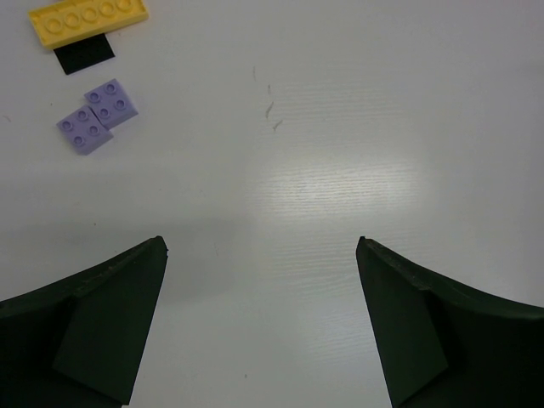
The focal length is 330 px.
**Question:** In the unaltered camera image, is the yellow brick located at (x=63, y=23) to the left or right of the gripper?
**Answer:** left

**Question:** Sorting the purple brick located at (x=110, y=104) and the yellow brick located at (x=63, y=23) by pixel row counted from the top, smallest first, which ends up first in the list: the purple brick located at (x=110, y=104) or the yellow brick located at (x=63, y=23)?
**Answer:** the yellow brick

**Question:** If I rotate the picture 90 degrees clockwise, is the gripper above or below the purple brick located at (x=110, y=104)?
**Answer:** below

